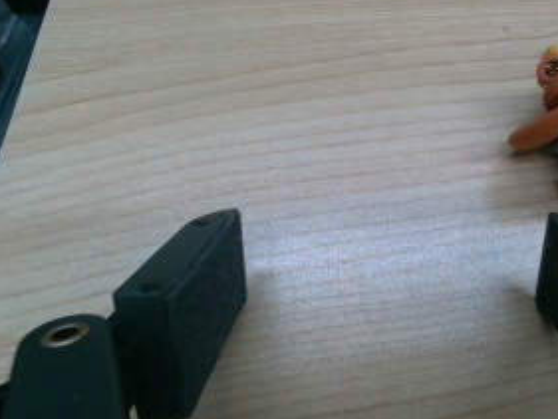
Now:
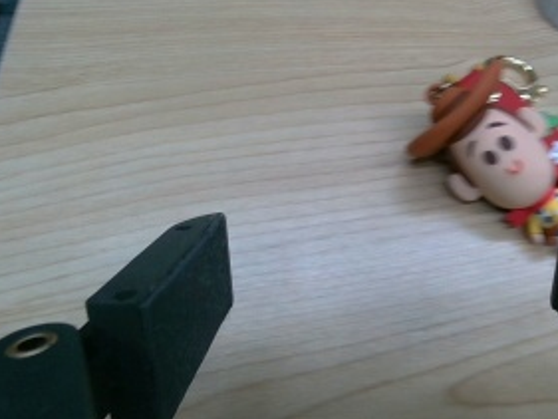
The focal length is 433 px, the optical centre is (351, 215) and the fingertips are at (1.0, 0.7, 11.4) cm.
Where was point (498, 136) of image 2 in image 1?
out of view
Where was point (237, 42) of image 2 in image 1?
[295, 13]
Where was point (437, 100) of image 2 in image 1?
[553, 76]
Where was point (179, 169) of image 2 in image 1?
[231, 164]
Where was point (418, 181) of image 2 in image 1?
[521, 180]
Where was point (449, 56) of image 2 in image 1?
[550, 24]
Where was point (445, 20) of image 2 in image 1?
out of view
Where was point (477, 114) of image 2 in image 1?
out of view
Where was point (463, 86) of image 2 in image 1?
out of view
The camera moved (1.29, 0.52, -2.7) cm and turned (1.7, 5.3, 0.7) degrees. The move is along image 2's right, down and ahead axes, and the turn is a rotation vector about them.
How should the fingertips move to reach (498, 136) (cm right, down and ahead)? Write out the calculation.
In image 1: out of view, so can't triangulate
Depth by eye ≈ 13.3 cm
Right of the camera = (x − centre x) × depth ÷ focal length = (498 − 351) × 13.3 ÷ 433 = 4.5 cm
Down from the camera = (y − centre y) × depth ÷ focal length = (136 − 215) × 13.3 ÷ 433 = -2.4 cm
Offset = (right, down, depth) − fingertips = (4.5, -2.4, 13.3) − (1.0, 0.7, 11.4) = (3.5, -3.1, 1.9) cm
Would closing now pinch that exact spot? no
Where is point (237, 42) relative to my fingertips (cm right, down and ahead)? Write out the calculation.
In image 1: (295, 13)
Lens distortion: small
Corrected for the turn = (295, 13) rotated by (-1.7, -5.3, -0.7) degrees = (252, 26)
Shift in y = 26 − 42 = -16 px
Pixels from centre = 26 − 215 = -189 px
Depth = (focal length × move down − pixels from centre × move ahead) ÷ shift = (433 × 0.52 − (-189) × (-2.7)) ÷ (-16) = (225.16 − 510.3) ÷ (-16) = -285.14 ÷ (-16) = 17.8 cm
Right of the camera = (x − centre x) × depth ÷ focal length = (237 − 351) × 17.8 ÷ 433 = -4.7 cm
Down from the camera = (y − centre y) × depth ÷ focal length = (42 − 215) × 17.8 ÷ 433 = -7.1 cm
Offset = (right, down, depth) − fingertips = (-4.7, -7.1, 17.8) − (1.0, 0.7, 11.4) = (-5.7, -7.8, 6.4) cm
Would closing now pinch that exact spot? no
